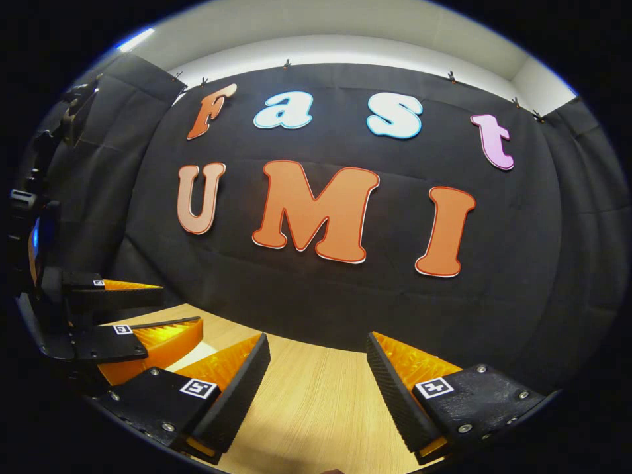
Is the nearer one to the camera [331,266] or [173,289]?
[331,266]

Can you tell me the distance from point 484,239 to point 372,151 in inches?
19.01

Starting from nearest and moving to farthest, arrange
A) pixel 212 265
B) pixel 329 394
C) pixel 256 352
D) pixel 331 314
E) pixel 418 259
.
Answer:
pixel 256 352, pixel 329 394, pixel 418 259, pixel 331 314, pixel 212 265

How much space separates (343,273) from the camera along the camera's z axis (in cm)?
63.3

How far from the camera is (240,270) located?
710mm

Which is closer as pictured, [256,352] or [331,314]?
[256,352]

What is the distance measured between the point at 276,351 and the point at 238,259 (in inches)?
15.22

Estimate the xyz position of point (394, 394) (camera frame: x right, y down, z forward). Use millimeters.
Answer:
(40, 92, 74)

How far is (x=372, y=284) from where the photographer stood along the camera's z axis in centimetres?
61.7

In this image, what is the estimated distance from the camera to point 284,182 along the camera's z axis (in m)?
0.651

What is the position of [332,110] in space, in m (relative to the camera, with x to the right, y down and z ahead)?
(0.056, -0.498, 0.620)

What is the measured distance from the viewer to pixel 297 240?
0.653 metres

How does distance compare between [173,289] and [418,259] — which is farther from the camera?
[173,289]

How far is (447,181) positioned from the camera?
550 mm

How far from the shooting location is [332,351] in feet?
2.159

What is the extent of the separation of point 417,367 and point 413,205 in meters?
0.574

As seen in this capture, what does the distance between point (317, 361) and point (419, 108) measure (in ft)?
3.403

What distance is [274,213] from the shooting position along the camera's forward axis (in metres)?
0.664

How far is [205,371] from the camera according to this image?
0.081 m

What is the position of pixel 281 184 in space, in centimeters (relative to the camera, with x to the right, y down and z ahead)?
(-10.9, -19.0, 65.4)

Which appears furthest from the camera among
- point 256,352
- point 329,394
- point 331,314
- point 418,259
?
point 331,314

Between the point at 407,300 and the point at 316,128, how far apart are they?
2.311ft

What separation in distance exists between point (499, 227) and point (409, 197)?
359 millimetres
